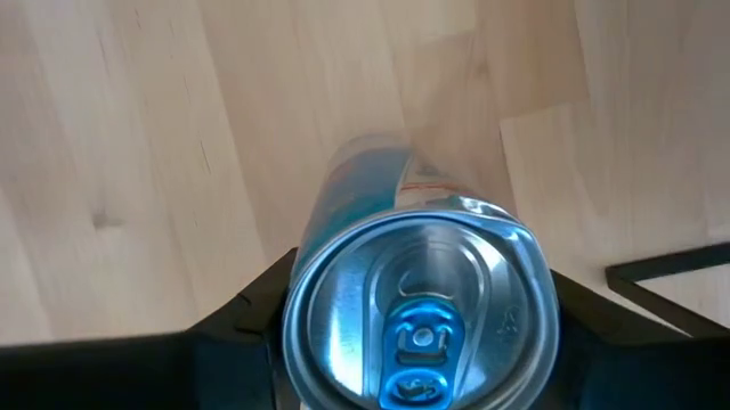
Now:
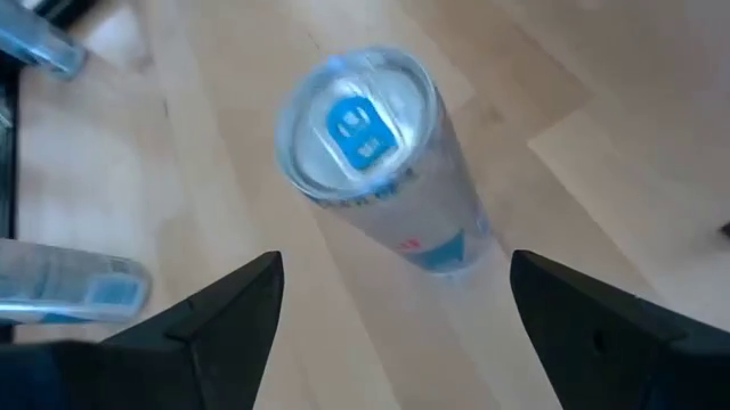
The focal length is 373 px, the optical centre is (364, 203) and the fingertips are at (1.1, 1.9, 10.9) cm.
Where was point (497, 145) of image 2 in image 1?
[469, 110]
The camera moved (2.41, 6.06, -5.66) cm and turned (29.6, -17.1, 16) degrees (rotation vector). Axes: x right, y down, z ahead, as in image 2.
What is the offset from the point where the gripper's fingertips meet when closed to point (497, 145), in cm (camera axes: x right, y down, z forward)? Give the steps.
Same point in image 1: (469, 110)
Lens distortion: small
Corrected for the turn = (469, 110) rotated by (-29.6, 17.1, -16) degrees = (596, 260)
Disparity in y = 260 - 145 = 115 px
Pixels from centre = 260 - 203 = 57 px
Depth = (focal length * move down - pixels from centre * move ahead) / disparity = (373 * 6.06 - 57 * (-5.66)) / 115 = (2260.38 - (-322.62)) / 115 = 2583 / 115 = 22.5 cm
Right of the camera = (x - centre x) * depth / focal length = (497 - 364) * 22.5 / 373 = 8.0 cm
Down from the camera = (y - centre y) * depth / focal length = (145 - 203) * 22.5 / 373 = -3.5 cm
Offset = (right, down, depth) - fingertips = (8.0, -3.5, 22.5) - (1.1, 1.9, 10.9) = (6.9, -5.4, 11.6) cm
Would closing now pinch that exact spot? no
